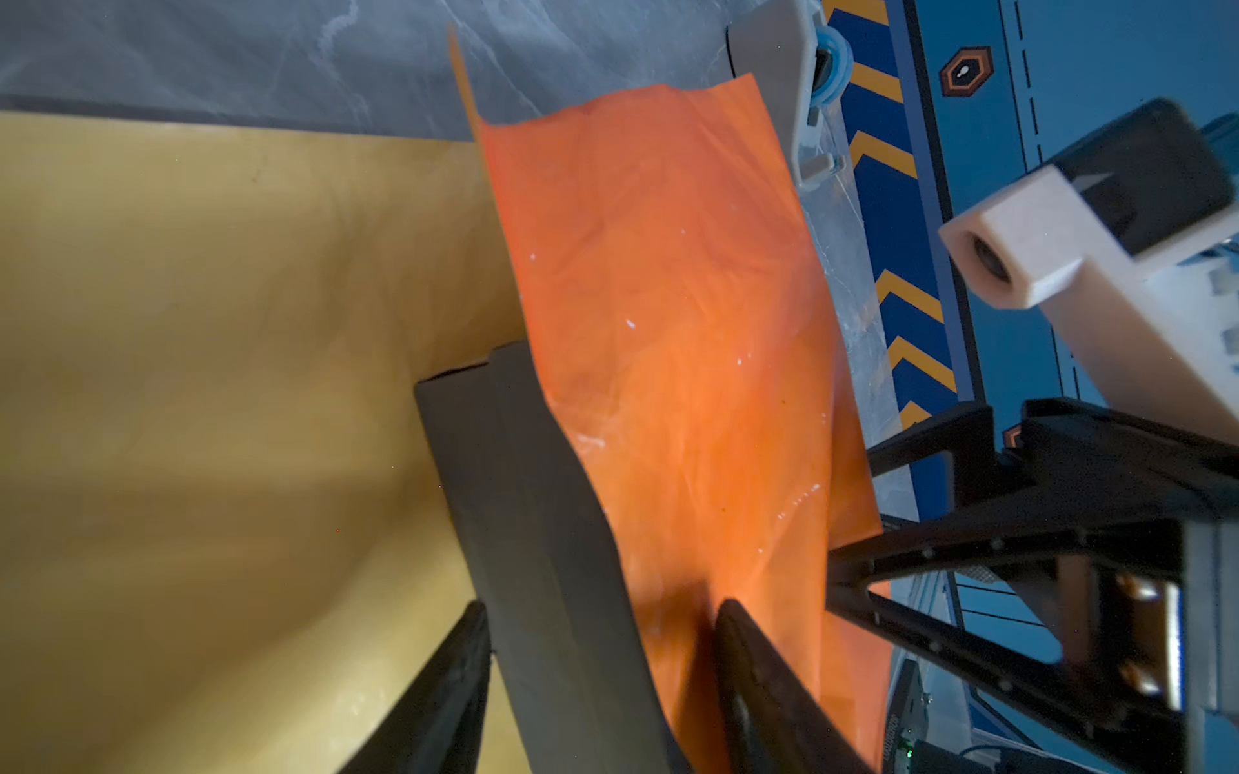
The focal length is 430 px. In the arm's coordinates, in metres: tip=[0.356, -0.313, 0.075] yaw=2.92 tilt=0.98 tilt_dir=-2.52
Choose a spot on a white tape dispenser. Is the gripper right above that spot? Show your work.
White tape dispenser: pixel (772, 80)
Where the gripper would land: (606, 625)
Error right in the picture ≈ 0.182 m
Error up in the picture ≈ 0.273 m
Picture right, in the arm's axes = (cos(yaw), sin(yaw)) = (cos(2.92), sin(2.92)) = (-0.976, 0.220)
Picture up, in the arm's axes = (-sin(yaw), cos(yaw)) = (-0.220, -0.976)
Move = error right × picture right + error up × picture up = 0.182 × (-0.976, 0.220) + 0.273 × (-0.220, -0.976) = (-0.238, -0.226) m
New position = tip + move = (0.356, -0.313) + (-0.238, -0.226) = (0.118, -0.539) m
Length of the move = √((-0.238)² + (-0.226)²) = 0.328 m
Lined up (within 0.02 m)? 0.328 ≥ 0.02, so no
